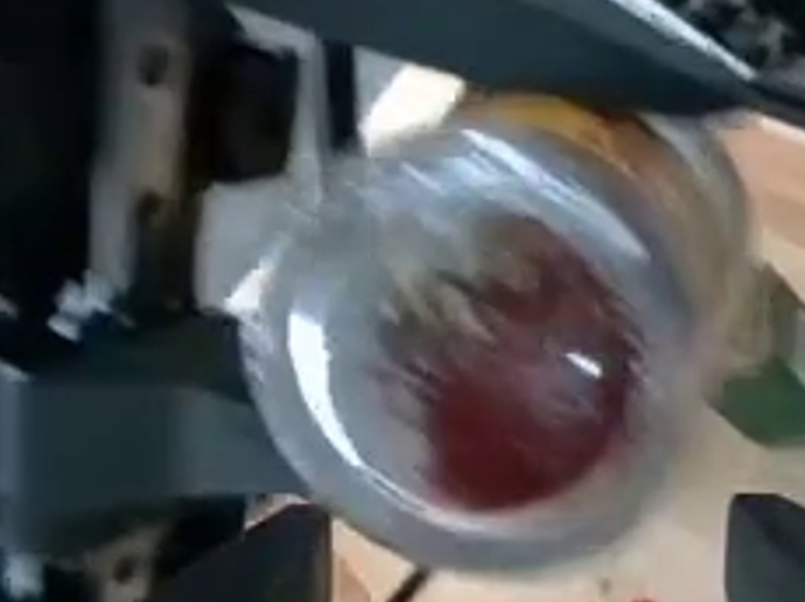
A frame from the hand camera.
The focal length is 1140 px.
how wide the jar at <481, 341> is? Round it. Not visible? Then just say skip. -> 4 centimetres
